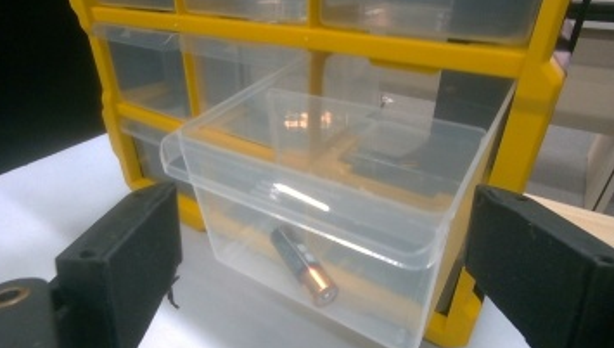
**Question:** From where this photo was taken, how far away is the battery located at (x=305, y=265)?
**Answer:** 0.162 m.

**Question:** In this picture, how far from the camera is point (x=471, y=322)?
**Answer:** 0.252 m.

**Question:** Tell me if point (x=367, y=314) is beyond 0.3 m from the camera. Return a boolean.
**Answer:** False

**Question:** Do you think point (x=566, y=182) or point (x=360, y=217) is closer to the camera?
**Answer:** Point (x=360, y=217).

